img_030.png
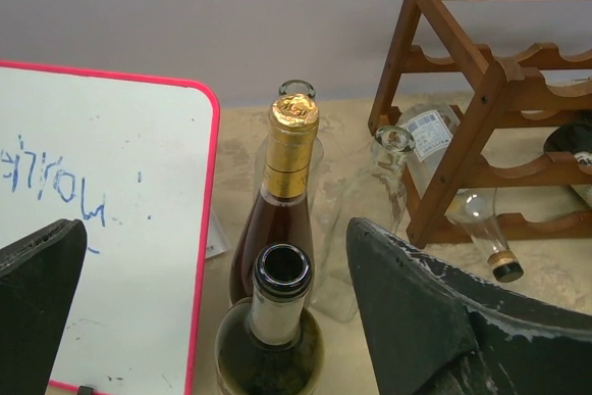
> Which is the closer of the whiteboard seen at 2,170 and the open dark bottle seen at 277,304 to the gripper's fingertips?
The open dark bottle.
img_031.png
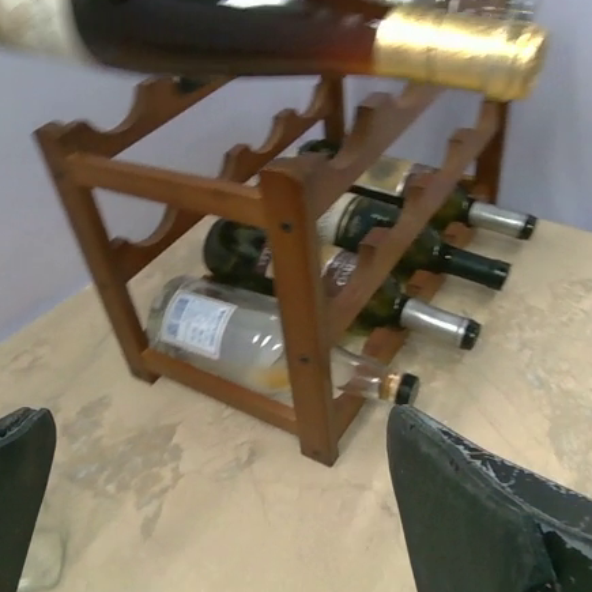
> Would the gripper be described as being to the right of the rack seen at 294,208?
No.
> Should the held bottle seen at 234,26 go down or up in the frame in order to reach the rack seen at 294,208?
Down.
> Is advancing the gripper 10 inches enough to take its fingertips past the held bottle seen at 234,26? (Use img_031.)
Yes.
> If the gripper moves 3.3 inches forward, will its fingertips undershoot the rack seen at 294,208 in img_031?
Yes.
